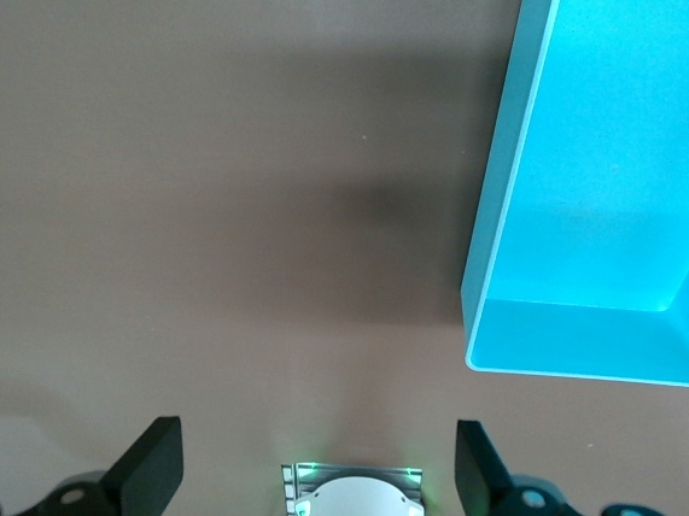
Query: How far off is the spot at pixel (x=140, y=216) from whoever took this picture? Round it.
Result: 47 centimetres
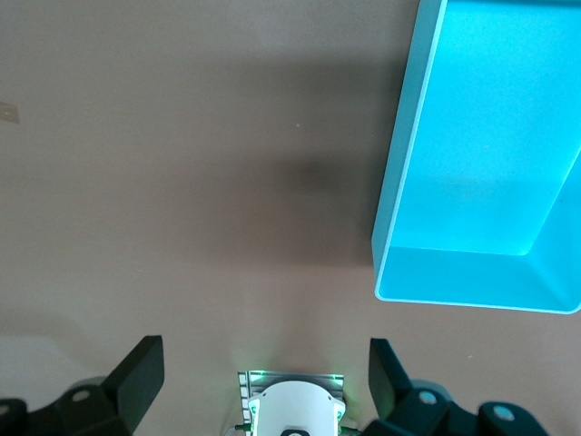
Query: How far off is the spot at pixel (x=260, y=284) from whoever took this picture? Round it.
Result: 54 centimetres
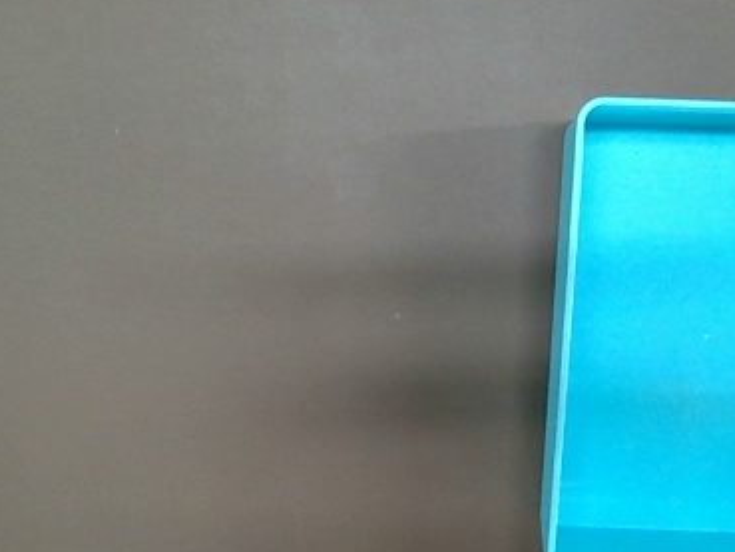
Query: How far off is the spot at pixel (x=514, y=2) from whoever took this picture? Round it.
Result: 52 centimetres
